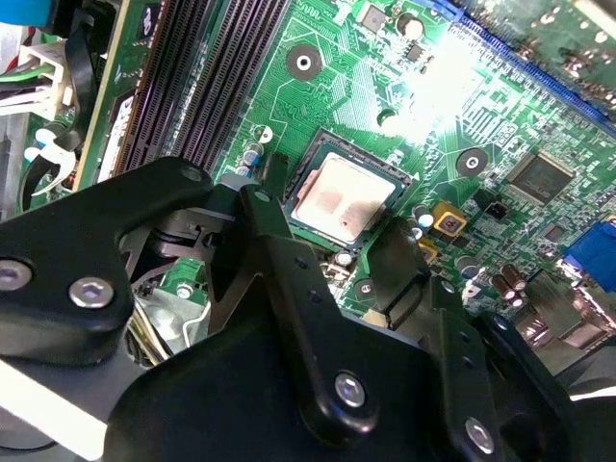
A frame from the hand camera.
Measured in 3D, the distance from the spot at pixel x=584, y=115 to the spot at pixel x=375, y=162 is 3 inches.
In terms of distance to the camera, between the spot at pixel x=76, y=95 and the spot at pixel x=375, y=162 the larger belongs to the spot at pixel x=375, y=162.
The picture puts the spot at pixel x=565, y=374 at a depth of 6 inches.
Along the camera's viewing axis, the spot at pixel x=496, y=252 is 7 inches out.
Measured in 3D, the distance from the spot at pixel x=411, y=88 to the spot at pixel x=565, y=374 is 5 inches.
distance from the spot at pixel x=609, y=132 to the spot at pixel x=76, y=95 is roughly 7 inches
